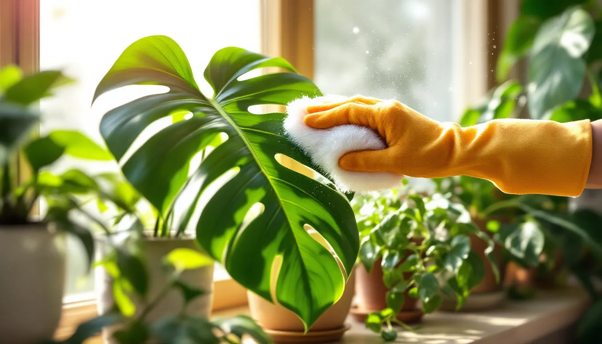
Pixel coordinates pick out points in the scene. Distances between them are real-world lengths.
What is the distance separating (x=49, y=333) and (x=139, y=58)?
337 mm

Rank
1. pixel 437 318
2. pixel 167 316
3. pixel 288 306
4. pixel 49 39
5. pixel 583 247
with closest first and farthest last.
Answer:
pixel 167 316
pixel 288 306
pixel 49 39
pixel 437 318
pixel 583 247

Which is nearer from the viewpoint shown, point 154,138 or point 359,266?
point 154,138

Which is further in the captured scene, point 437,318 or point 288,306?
point 437,318

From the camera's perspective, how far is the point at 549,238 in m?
1.25

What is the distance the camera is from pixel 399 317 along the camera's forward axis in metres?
0.99

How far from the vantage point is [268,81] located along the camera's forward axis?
2.56ft

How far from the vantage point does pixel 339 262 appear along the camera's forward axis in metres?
0.87

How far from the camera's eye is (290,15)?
1.16 m

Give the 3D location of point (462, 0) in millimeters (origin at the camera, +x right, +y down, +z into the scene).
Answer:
(527, -561, 1799)

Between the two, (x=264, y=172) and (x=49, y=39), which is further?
(x=49, y=39)

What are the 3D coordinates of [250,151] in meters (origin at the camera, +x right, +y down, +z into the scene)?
(-0.06, -0.02, 0.64)

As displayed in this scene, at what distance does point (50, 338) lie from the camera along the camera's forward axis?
59 centimetres

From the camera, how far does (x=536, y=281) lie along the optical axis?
5.02ft

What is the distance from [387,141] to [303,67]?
1.94 feet

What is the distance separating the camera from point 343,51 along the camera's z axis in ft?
4.31

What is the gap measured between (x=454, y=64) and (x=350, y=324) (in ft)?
3.73

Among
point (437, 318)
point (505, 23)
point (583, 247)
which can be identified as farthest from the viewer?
point (505, 23)

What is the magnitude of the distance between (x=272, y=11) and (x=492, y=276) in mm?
744

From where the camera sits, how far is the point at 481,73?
6.07 feet

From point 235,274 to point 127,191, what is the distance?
21cm

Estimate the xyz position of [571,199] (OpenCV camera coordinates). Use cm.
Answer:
(78, 8, 159)

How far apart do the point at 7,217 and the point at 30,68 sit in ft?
0.96
